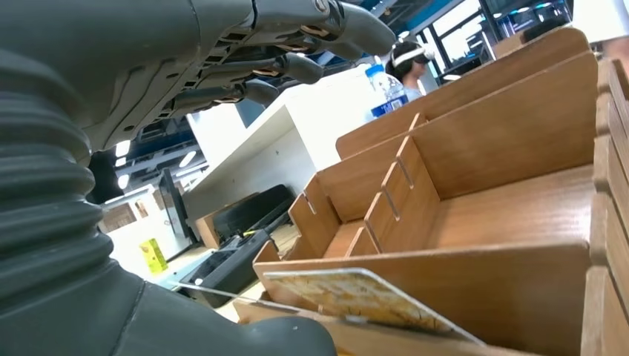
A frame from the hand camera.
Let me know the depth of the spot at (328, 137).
0.452m
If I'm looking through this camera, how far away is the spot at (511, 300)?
0.087m
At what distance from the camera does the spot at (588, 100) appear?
0.125m
